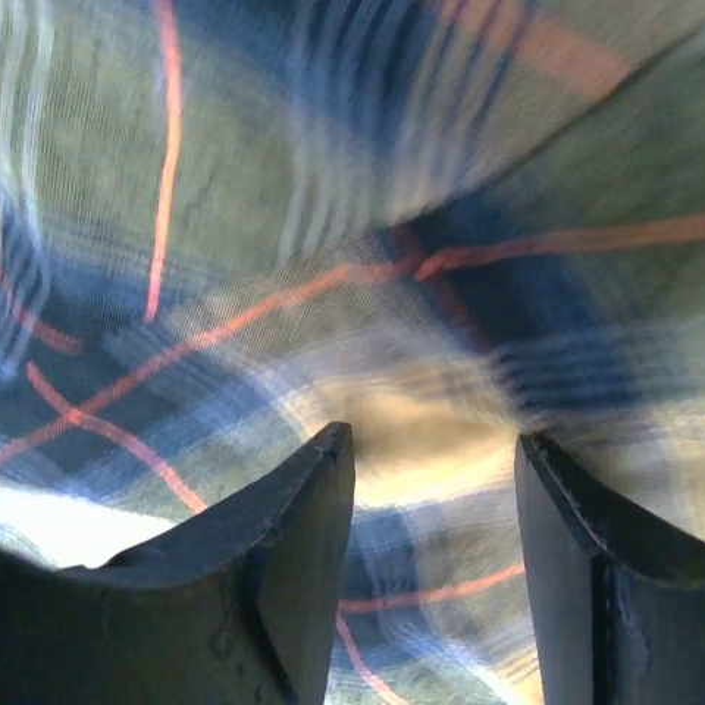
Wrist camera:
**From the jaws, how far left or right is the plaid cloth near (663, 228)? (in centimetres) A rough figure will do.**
Right 4 centimetres.

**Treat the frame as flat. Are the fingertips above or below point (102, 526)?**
Above.

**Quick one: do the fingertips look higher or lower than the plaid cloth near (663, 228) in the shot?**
Lower.

